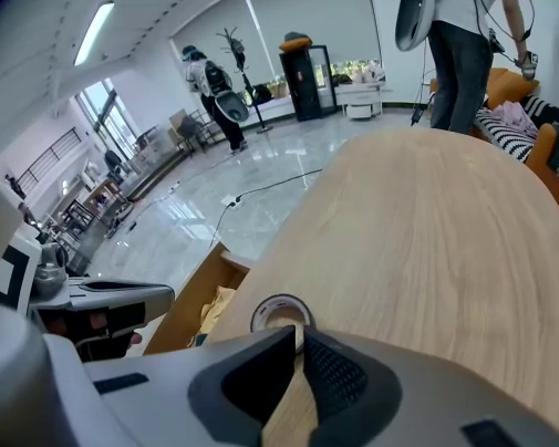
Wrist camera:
Need depth of the surface at 180,339 from the camera. Measure in cm. Reply in plain English.
From the lens, the surface at 180,339 is about 26.3 cm away.
Quick one: depth of the tape roll at pixel 281,315? Measure in cm. Reply in plain English.
The distance between the lens and the tape roll at pixel 281,315 is 14.5 cm.
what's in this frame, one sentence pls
A wrist or hand-held gripper camera looks over a light wood table with a roll of tape near the jaws, in a bright room with a couple of people standing in the background.
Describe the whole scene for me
The gripper's dark jaws are at the bottom of the view, over a light wood tabletop with a roll of tape on it and an open cardboard box beside it. Behind that is a bright room with a shiny pale floor, a cable running across it, and white walls. Two people are standing further back, and there's a coat stand near one of them and a seat with orange and striped fabrics on the right.
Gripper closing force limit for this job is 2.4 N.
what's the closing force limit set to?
2.4 N
